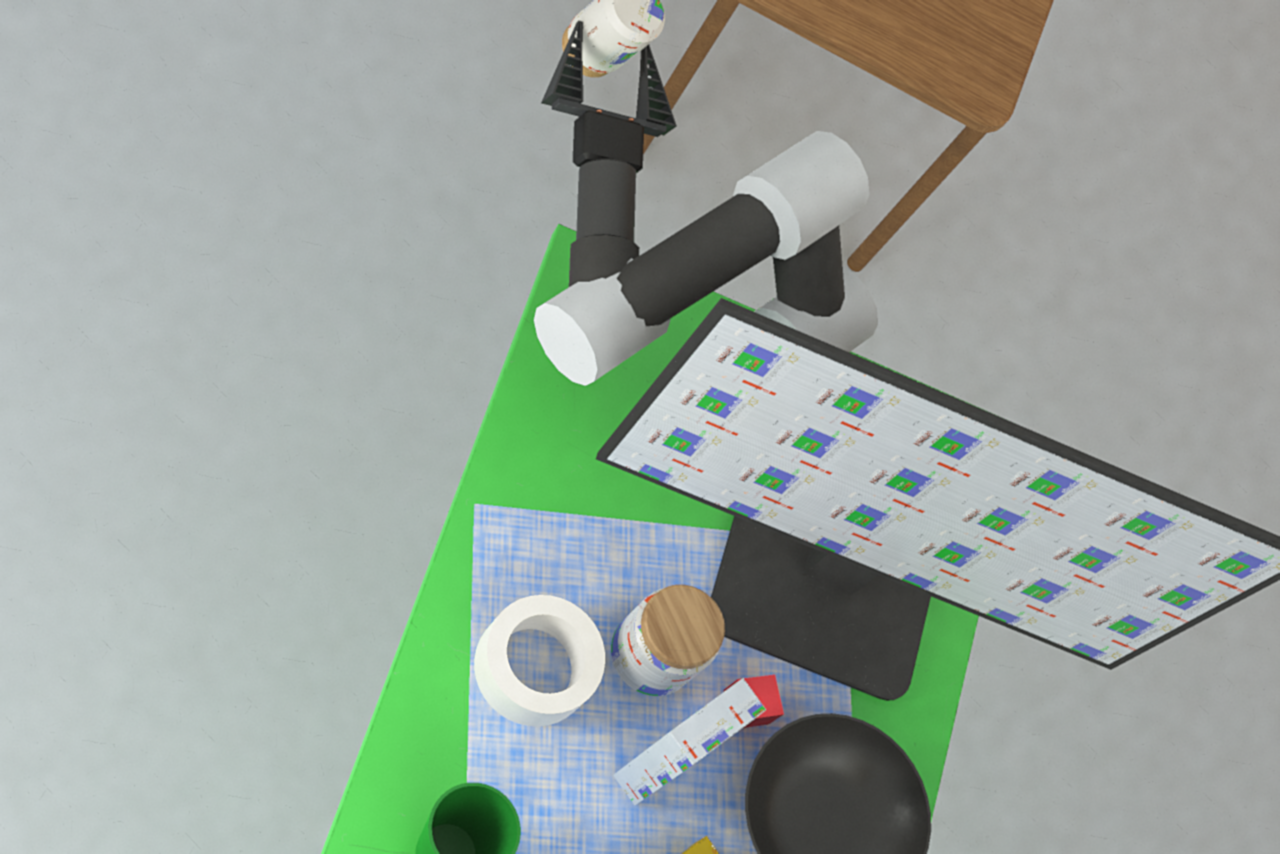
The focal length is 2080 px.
- Tell me the distance from the viewpoint to the monitor near x=914, y=512.
Options: 4.98 m | 1.87 m | 1.15 m | 3.05 m
- 1.87 m
- Measure the jar near x=615, y=32 to the monitor near x=914, y=512, straight line.
Options: 0.83 m | 0.33 m | 0.20 m | 0.52 m
- 0.52 m
- Distance of the spot at x=1031, y=506 relative to the box near x=689, y=741?
Options: 0.24 m | 0.15 m | 0.36 m
- 0.36 m
- i need the depth for the spot at x=1031, y=506
Options: 0.41 m | 3.78 m | 1.80 m | 0.86 m
- 1.80 m
- How far away does the spot at x=485, y=34 sit from the point where this was shot?
Options: 3.14 m | 2.07 m | 0.90 m | 1.37 m
- 3.14 m
- Give an estimate of the distance between the spot at x=1211, y=547 and the spot at x=901, y=35.
Options: 1.21 m | 1.95 m
- 1.21 m
- How far away does the spot at x=901, y=35 sit from the point where this was shot?
Options: 0.66 m | 2.80 m | 0.32 m | 1.36 m
- 2.80 m
- How far apart, point to point, are the spot at x=485, y=34 and the spot at x=579, y=67?
Options: 0.19 m | 0.67 m | 0.36 m | 1.25 m
- 1.25 m
